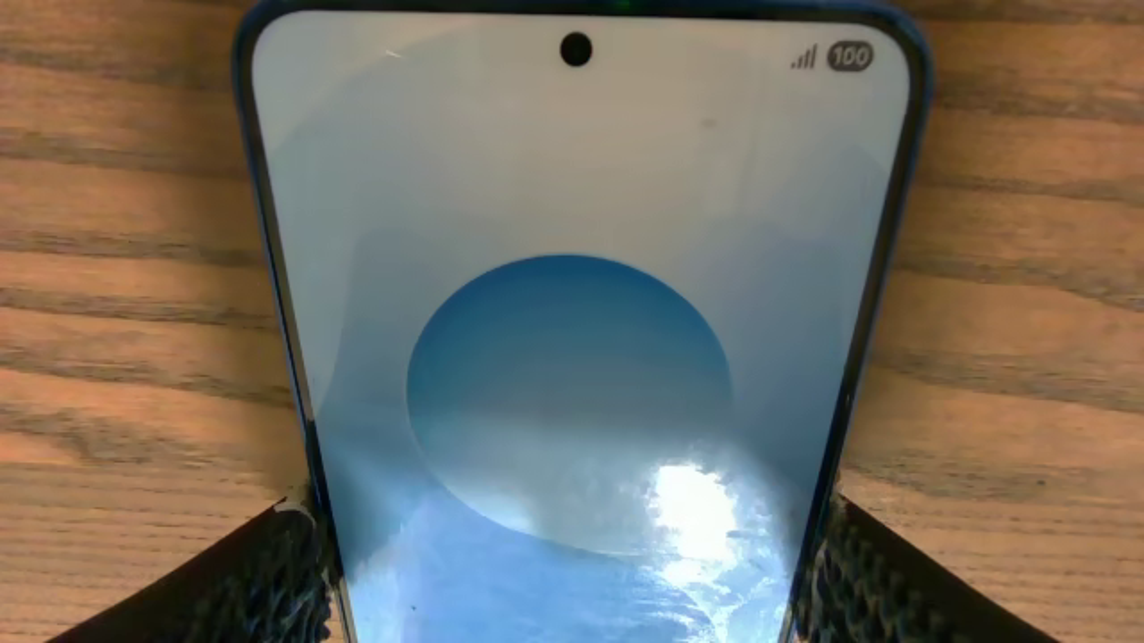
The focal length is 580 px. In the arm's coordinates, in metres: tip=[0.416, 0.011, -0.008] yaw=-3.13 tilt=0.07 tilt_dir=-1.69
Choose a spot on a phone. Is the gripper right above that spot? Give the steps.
Phone: at (581, 186)
Where the gripper would land: (570, 527)
Offset right in the image ≈ 0.001 m
Offset up in the image ≈ 0.056 m
Image right, in the arm's axes = (cos(yaw), sin(yaw)) = (cos(-3.13), sin(-3.13)) = (-1.000, -0.012)
Image up, in the arm's axes = (-sin(yaw), cos(yaw)) = (0.012, -1.000)
Move = offset right · image right + offset up · image up = 0.001 · (-1.000, -0.012) + 0.056 · (0.012, -1.000) = (0.000, -0.056) m
Goal = tip + move = (0.416, 0.011) + (0.000, -0.056) = (0.416, -0.045) m
Length of the move = √(0.000² + (-0.056)²) = 0.056 m
Lined up (within 0.02 m)? 0.056 ≥ 0.02, so no
